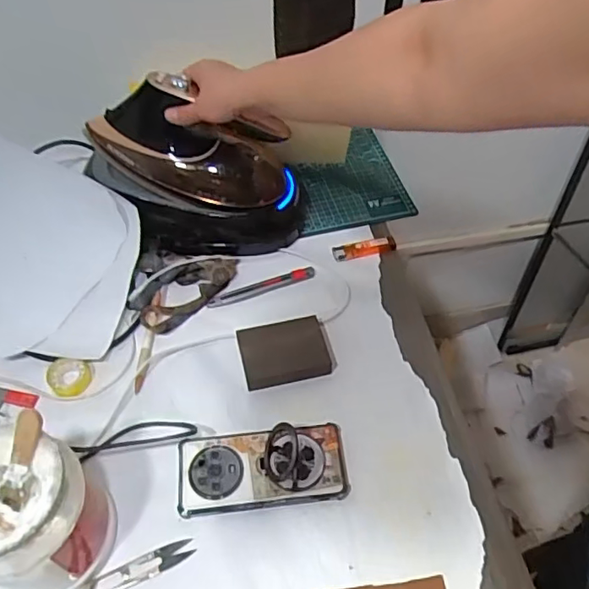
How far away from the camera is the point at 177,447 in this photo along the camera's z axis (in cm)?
61.3

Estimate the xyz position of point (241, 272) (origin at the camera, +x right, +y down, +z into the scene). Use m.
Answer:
(-0.074, -0.030, 0.781)

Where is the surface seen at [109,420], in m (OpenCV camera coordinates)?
(-0.211, 0.143, 0.645)

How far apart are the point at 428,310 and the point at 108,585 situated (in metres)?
1.216

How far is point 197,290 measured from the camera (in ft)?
2.512

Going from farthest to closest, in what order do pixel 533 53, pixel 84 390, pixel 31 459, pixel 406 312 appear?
pixel 406 312 > pixel 84 390 > pixel 31 459 > pixel 533 53

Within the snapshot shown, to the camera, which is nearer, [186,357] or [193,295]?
[186,357]

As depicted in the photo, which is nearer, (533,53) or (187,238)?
(533,53)

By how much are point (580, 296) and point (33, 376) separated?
1.338 m

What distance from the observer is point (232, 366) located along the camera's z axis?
0.684 meters

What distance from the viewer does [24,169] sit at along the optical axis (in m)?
0.780

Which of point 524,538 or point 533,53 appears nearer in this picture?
point 533,53

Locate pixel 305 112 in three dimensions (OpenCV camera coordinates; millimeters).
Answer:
(11, -183, 568)

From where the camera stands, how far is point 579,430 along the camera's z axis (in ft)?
4.891

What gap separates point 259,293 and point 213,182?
0.163m

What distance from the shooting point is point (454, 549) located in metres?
0.548

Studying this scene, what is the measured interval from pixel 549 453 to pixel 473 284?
479 millimetres

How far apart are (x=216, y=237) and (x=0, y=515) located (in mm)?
431

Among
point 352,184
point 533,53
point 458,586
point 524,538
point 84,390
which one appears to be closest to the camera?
point 533,53

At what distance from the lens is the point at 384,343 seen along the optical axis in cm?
70.4

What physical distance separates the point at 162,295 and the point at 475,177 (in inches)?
28.70

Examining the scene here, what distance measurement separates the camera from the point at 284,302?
2.474ft

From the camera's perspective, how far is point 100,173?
2.489 ft
